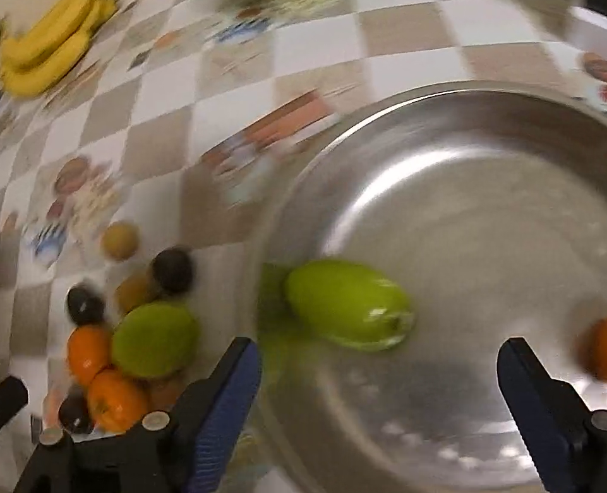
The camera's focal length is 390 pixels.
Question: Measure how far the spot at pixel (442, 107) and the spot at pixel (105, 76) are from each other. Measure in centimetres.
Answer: 34.8 cm

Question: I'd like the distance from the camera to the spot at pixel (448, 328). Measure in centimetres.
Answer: 17.2 cm

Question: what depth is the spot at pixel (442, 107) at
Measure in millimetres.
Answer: 185 mm

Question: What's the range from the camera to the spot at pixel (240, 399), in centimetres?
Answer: 9.7 cm

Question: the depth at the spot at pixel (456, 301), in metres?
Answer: 0.175 m

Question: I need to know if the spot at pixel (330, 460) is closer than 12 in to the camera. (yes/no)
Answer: yes

